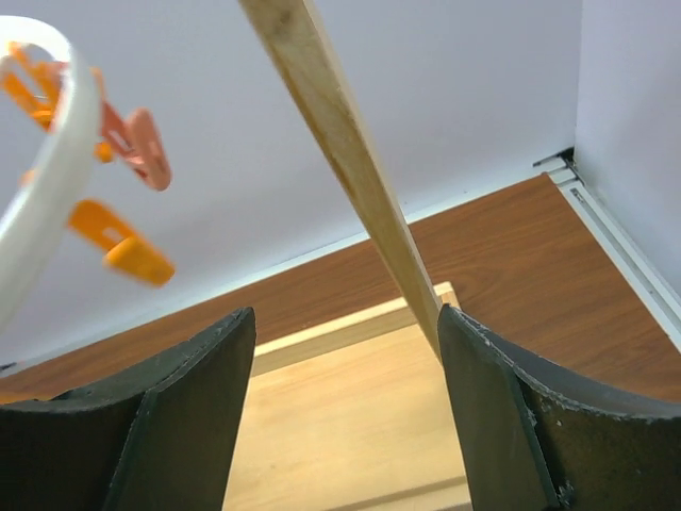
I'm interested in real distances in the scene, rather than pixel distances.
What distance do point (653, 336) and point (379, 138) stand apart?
408 millimetres

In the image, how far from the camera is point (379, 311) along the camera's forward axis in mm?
529

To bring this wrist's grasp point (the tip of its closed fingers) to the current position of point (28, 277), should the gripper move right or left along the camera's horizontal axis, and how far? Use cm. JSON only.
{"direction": "left", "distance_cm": 9.8}

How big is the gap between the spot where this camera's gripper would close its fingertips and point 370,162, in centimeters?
6.1

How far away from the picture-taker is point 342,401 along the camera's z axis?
1.722 feet

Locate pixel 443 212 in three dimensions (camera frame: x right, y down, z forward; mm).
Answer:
(146, -77, 650)

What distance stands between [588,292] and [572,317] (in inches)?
1.56

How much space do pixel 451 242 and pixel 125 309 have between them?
611 millimetres

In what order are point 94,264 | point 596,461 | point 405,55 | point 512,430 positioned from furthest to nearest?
point 94,264, point 405,55, point 512,430, point 596,461

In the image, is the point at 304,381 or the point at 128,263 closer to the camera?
the point at 128,263

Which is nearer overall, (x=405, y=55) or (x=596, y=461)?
(x=596, y=461)

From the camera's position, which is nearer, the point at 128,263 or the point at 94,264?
the point at 128,263

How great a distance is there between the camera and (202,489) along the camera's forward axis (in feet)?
0.312

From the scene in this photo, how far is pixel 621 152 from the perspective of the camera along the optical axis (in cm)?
52.0

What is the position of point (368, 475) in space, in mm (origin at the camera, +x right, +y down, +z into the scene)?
(22, 237, 463)

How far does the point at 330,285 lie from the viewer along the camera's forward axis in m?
0.645

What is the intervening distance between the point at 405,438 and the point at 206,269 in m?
0.452

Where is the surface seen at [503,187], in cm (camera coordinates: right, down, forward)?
(23.5, -11.3, 63.4)

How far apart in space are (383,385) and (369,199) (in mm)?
383

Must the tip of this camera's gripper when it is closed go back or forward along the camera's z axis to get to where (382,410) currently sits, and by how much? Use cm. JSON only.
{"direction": "forward", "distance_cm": 35.1}

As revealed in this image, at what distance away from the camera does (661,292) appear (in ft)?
1.592

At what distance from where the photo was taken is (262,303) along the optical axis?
0.675m

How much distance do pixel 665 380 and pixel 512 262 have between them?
0.687 ft

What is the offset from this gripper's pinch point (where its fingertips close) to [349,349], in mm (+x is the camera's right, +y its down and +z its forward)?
(2, 100, 415)

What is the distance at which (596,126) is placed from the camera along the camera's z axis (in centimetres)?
55.9

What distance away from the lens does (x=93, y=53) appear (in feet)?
1.484

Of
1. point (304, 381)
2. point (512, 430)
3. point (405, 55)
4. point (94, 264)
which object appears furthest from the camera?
point (94, 264)
